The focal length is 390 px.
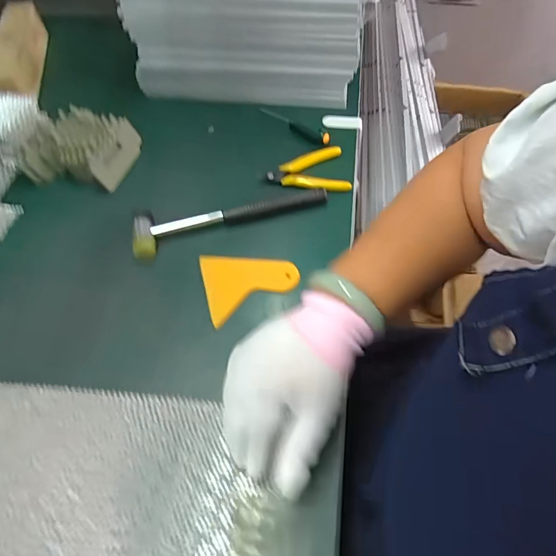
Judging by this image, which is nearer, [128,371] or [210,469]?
[210,469]

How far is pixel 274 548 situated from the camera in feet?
1.105

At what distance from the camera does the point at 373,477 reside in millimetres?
401

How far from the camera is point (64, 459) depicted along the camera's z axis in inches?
14.82

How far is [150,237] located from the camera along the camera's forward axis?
46.6 cm

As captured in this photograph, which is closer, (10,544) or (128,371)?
(10,544)

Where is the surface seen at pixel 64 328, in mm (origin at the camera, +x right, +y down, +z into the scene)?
(-273, 55, 559)

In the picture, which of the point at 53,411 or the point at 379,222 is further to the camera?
the point at 53,411

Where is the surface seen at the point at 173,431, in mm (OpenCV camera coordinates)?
(-87, 124, 379)

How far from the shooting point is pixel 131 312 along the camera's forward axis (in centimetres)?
58.5

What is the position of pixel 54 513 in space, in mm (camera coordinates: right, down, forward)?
(-169, 173, 362)

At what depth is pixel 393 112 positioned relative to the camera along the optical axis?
806mm

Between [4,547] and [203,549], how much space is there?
0.149 meters

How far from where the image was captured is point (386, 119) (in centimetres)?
81.2

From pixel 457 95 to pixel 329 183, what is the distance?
2.242ft

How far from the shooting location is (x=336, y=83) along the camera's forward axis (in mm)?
559

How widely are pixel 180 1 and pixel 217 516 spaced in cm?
57.8

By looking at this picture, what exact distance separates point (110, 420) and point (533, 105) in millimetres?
420

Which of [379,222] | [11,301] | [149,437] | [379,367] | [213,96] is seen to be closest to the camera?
[379,222]

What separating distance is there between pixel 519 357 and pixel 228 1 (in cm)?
53.4

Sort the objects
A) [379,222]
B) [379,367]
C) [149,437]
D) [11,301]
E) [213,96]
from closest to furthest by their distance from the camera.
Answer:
[379,222], [149,437], [379,367], [11,301], [213,96]

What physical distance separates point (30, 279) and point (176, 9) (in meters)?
0.410

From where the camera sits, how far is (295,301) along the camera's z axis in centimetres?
44.6
